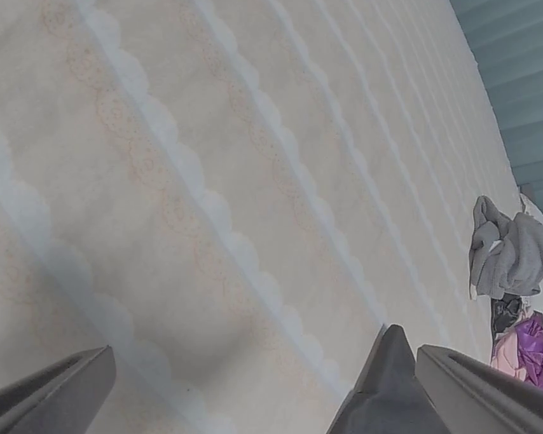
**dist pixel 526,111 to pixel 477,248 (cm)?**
122.9 centimeters

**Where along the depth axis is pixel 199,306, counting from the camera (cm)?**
16.1 centimeters

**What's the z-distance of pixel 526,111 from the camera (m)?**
1.233 meters

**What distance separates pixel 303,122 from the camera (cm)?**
23.6 centimeters

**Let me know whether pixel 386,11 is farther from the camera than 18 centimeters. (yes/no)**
yes

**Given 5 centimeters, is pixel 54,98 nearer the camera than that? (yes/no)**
no

